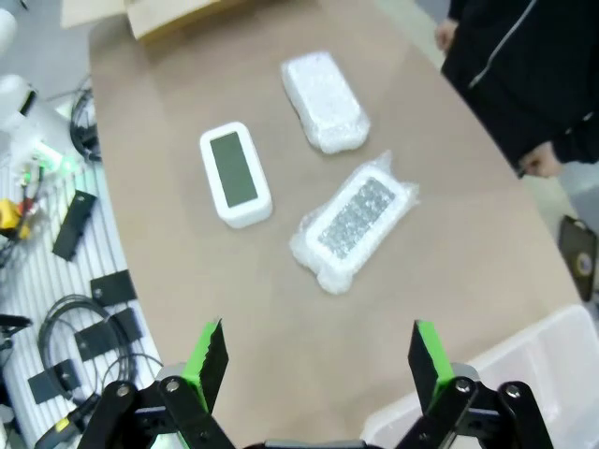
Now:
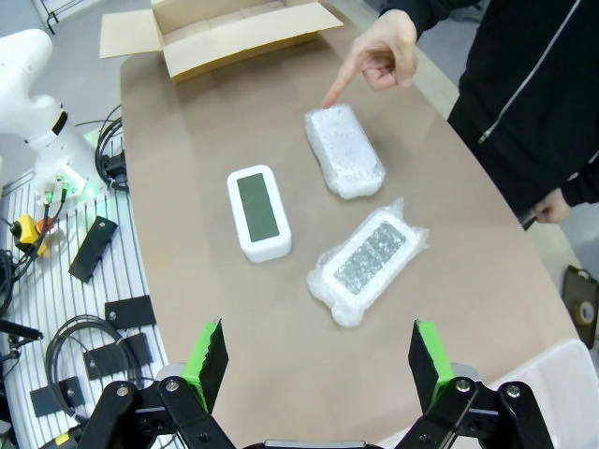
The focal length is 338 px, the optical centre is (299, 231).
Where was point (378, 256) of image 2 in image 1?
[365, 216]
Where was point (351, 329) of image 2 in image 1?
[340, 296]
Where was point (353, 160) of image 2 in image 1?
[334, 111]
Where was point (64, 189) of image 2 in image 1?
[40, 167]
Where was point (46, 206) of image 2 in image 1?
[24, 187]
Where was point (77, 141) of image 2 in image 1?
[49, 117]
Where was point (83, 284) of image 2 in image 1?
[68, 263]
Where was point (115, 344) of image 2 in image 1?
[104, 322]
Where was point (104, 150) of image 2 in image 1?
[79, 121]
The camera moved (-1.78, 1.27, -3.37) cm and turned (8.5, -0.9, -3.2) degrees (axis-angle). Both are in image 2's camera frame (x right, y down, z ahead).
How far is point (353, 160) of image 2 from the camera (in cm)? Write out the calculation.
In image 1: (334, 111)
Lens distortion: too large to triangulate
Estimated depth ≈ 49.3 cm
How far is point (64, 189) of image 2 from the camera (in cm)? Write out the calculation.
In image 1: (40, 167)
Lens distortion: too large to triangulate
Estimated depth ≈ 66.5 cm
